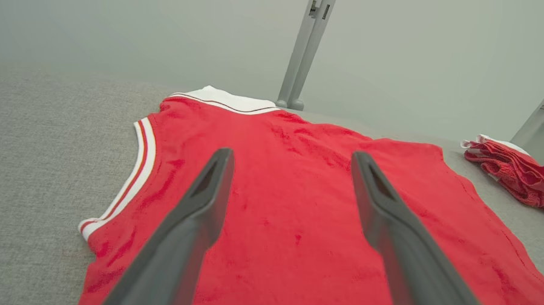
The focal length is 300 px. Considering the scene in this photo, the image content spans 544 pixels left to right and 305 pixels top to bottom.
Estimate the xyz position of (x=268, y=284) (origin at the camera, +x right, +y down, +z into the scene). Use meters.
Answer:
(-0.002, 0.088, 0.199)

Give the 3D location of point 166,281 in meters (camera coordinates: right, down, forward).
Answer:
(-0.022, 0.027, 0.063)

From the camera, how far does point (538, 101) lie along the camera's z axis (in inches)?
39.34

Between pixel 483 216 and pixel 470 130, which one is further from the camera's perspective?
pixel 470 130

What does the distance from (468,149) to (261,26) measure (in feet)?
1.60

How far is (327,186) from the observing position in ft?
0.98

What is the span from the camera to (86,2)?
0.57m

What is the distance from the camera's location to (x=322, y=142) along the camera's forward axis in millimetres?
364

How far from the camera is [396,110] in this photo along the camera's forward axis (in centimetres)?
89.6

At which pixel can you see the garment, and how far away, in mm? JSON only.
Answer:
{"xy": [307, 227], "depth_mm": 249}

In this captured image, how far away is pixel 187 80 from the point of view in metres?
0.70

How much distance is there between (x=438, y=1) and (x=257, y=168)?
722 mm

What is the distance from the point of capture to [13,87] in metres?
0.30

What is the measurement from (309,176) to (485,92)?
3.060 feet

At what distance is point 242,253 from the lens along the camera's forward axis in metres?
0.21

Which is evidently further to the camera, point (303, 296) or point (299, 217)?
point (299, 217)

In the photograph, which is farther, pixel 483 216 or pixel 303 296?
pixel 483 216

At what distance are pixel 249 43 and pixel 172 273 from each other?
67.2cm
